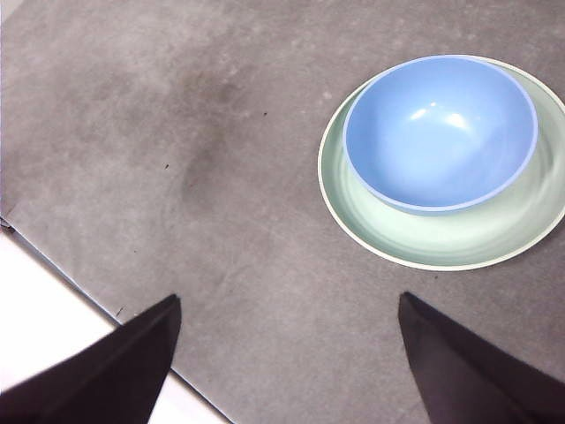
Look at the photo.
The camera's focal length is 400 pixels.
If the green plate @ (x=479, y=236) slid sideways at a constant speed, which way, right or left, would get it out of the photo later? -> Left
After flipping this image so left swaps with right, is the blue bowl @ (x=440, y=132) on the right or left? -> Left
